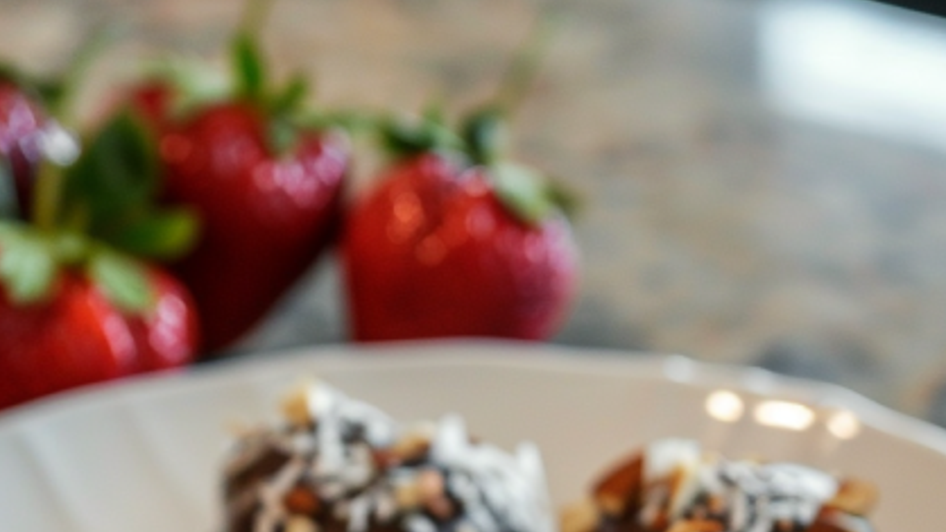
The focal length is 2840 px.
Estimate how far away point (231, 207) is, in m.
0.407
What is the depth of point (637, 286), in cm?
45.7
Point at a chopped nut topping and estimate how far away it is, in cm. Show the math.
Location: (376, 487)
Endpoints: (229, 474), (542, 501)
Apparent size = √((542 − 229)² + (501 − 474)²) = 314 px
Real size ≈ 3.9 cm
Depth = focal length × real size ÷ apparent size = 2840 × 3.9 ÷ 314 = 35.3 cm
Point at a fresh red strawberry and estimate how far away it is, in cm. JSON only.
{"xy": [252, 161], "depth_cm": 40.6}
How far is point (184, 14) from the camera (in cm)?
54.2
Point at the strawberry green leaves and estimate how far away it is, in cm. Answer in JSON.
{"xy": [66, 213], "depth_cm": 39.2}
